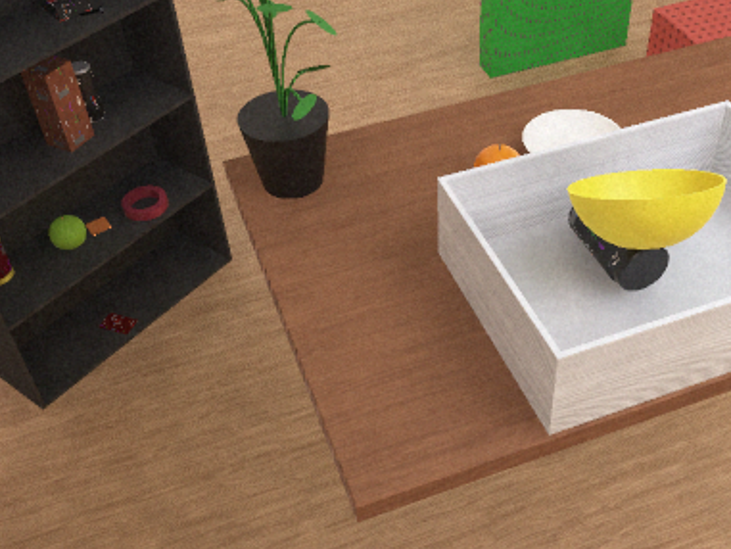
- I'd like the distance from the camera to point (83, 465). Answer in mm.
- From where the picture was taken, point (83, 465) is about 2071 mm away.
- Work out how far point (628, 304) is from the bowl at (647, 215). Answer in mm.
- Point (628, 304) and the bowl at (647, 215) sit about 171 mm from each other.
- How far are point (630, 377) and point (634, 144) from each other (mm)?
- The Euclidean distance from point (630, 377) to point (634, 144) measures 344 mm.
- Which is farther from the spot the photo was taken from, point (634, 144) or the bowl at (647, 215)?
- In terms of distance to the camera, between point (634, 144) and the bowl at (647, 215) the larger belongs to point (634, 144).
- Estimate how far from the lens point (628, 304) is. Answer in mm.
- Point (628, 304) lies at roughly 1056 mm from the camera.
